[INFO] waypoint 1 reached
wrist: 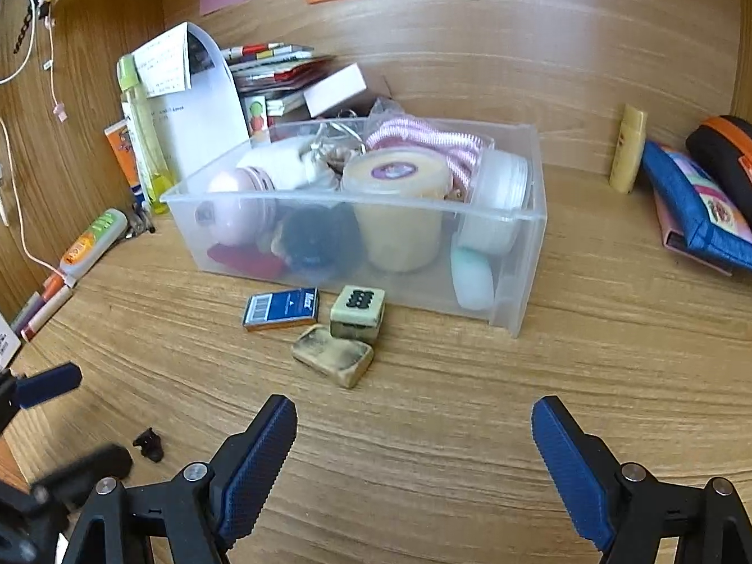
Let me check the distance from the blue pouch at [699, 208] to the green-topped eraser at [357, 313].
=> 27.2 centimetres.
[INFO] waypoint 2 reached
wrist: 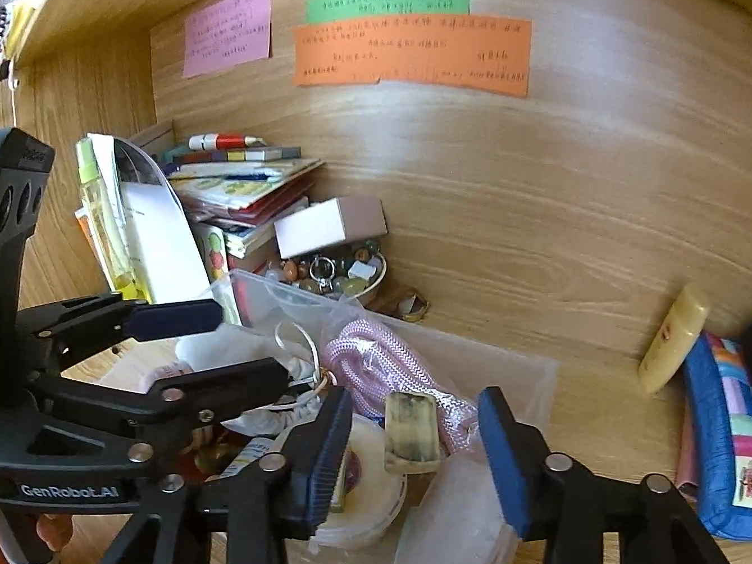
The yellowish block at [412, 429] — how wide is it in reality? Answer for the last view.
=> 2.5 centimetres.
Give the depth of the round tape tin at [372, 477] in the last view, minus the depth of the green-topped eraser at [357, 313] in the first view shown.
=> -3.2 centimetres.
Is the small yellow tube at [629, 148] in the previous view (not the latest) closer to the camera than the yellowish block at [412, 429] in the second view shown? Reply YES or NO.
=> NO.
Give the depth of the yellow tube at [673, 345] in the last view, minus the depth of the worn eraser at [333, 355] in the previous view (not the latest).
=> 5.2 centimetres.
